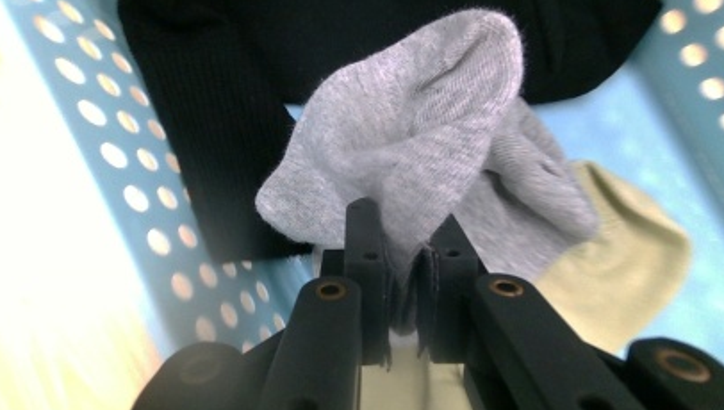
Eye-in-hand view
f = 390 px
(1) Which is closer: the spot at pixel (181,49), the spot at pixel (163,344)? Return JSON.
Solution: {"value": "spot at pixel (163,344)"}
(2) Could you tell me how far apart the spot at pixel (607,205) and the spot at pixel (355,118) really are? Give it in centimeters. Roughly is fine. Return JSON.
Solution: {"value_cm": 12}
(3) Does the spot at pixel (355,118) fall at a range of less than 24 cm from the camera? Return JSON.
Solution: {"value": true}
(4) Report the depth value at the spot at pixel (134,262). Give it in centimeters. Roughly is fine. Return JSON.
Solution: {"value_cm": 10}
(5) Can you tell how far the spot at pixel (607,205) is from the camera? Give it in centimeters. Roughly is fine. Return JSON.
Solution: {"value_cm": 16}
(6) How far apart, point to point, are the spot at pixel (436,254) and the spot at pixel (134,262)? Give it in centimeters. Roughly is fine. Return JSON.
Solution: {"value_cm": 8}
